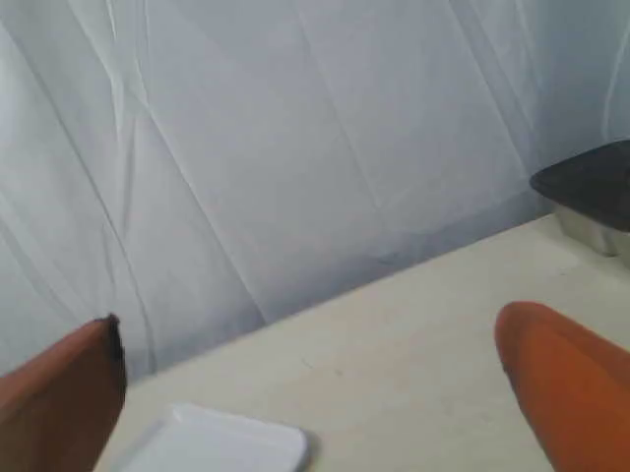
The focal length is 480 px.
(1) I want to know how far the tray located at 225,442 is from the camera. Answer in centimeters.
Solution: About 51.3 cm.
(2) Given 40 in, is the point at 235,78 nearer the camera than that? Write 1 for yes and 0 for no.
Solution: 1
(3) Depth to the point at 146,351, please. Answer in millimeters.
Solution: About 804 mm.
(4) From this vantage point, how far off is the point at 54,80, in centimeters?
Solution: About 65.6 cm.
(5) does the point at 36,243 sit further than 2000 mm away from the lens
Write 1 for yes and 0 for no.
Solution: 0
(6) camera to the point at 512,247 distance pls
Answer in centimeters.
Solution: About 62.4 cm.
